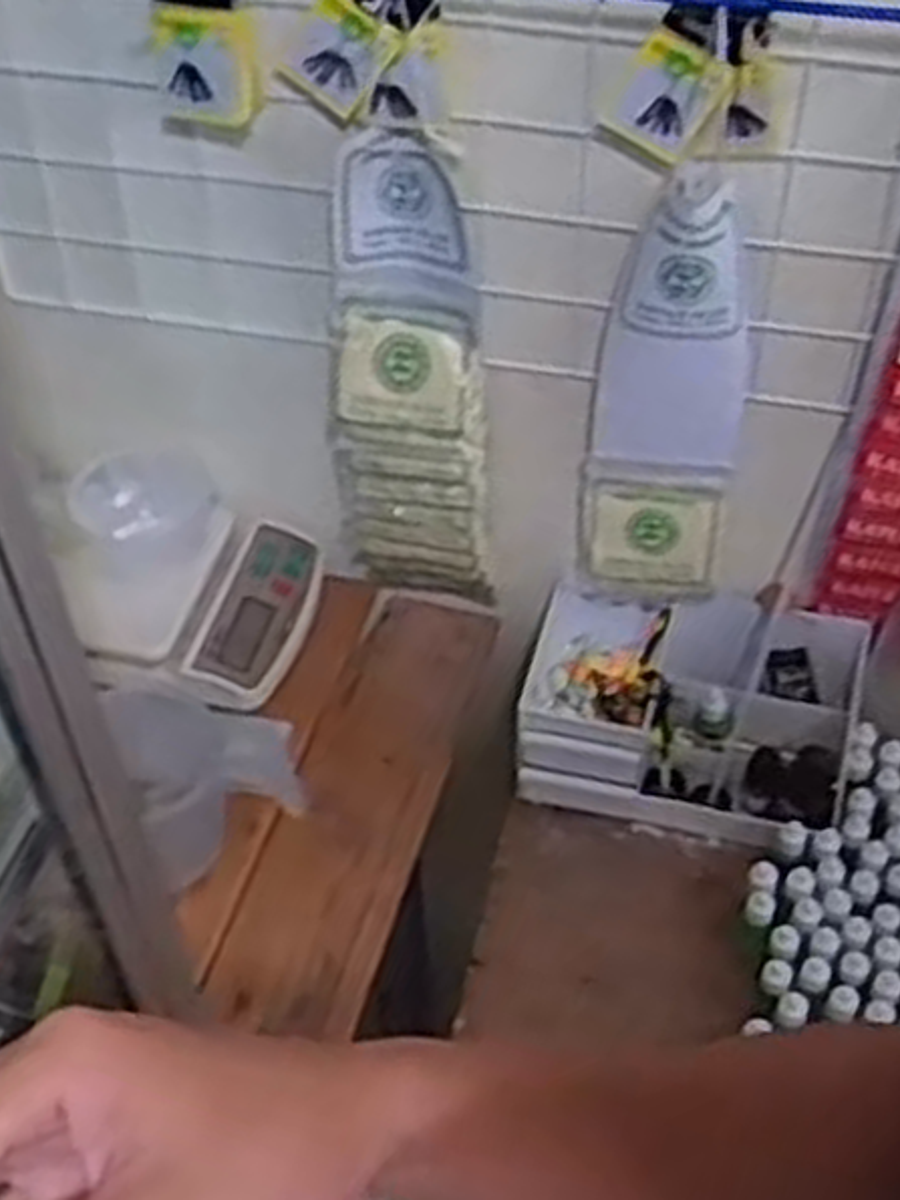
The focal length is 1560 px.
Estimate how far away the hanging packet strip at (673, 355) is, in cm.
98.7
